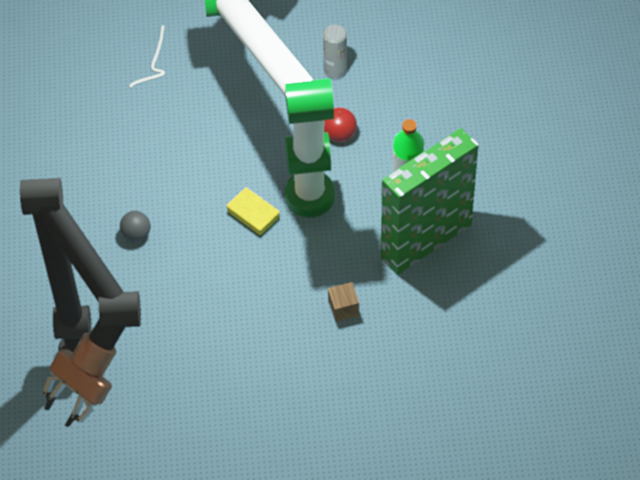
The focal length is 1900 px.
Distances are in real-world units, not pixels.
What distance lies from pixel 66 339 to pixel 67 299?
0.515ft

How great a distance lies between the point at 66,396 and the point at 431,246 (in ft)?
2.697

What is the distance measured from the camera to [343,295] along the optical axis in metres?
3.911

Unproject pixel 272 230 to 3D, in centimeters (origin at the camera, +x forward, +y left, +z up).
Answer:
(406.7, 10.2, 2.0)

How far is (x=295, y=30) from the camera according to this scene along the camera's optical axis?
172.07 inches

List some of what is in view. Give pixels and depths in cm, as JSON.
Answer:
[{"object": "can", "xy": [335, 51], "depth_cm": 420.5}, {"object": "sponge", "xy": [253, 212], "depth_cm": 405.7}]

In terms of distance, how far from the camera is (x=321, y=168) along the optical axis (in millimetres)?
3955

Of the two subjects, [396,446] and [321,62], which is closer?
[396,446]

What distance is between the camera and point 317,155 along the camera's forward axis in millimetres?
3917

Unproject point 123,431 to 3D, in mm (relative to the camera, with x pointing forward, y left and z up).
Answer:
(3806, 393, -383)

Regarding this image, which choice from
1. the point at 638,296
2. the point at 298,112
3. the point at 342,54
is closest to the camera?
the point at 298,112

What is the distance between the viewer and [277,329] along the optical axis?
3.930 meters

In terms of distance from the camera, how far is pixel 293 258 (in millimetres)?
4026

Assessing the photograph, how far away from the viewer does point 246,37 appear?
3878mm

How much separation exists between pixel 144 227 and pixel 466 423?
31.47 inches

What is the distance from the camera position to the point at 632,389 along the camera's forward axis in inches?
151.07

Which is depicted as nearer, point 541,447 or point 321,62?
point 541,447

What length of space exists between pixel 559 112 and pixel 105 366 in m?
1.316
